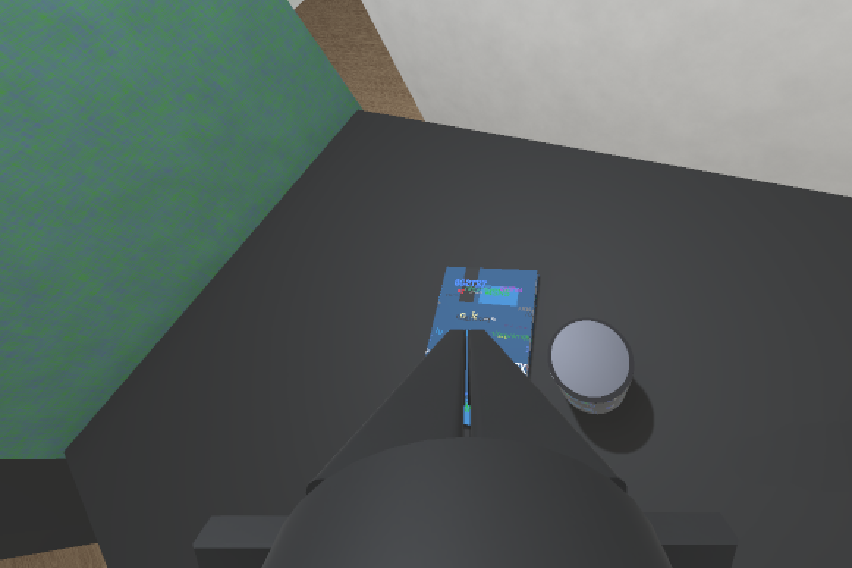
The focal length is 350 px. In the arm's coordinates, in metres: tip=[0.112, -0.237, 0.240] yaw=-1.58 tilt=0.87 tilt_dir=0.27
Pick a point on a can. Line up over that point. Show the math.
Can: pixel (591, 364)
Where the gripper would land if lowered straight down: (549, 409)
Error right in the picture: about 0.053 m
Error up in the picture: about 0.023 m
Picture right, in the arm's axes = (cos(yaw), sin(yaw)) = (cos(-1.58), sin(-1.58)) = (-0.009, -1.000)
Picture up, in the arm's axes = (-sin(yaw), cos(yaw)) = (1.000, -0.009)
Move = error right * picture right + error up * picture up = 0.053 * (-0.009, -1.000) + 0.023 * (1.000, -0.009) = (0.023, -0.053) m
Goal = tip + move = (0.112, -0.237) + (0.023, -0.053) = (0.135, -0.290) m
Distance to move = sqrt(0.023^2 + (-0.053)^2) = 0.058 m
Lined up to begin with (within 0.02 m)? 0.058 >= 0.02, so no
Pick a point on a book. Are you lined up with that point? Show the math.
Book: pixel (489, 310)
Where the gripper would land if lowered straight down: (549, 409)
Error right in the picture: about -0.063 m
Error up in the picture: about 0.120 m
Picture right, in the arm's axes = (cos(yaw), sin(yaw)) = (cos(-1.58), sin(-1.58)) = (-0.009, -1.000)
Picture up, in the arm's axes = (-sin(yaw), cos(yaw)) = (1.000, -0.009)
Move = error right * picture right + error up * picture up = -0.063 * (-0.009, -1.000) + 0.120 * (1.000, -0.009) = (0.121, 0.062) m
Goal = tip + move = (0.112, -0.237) + (0.121, 0.062) = (0.233, -0.175) m
Distance to move = sqrt(0.121^2 + 0.062^2) = 0.136 m
Lined up (within 0.02 m)? 0.136 >= 0.02, so no
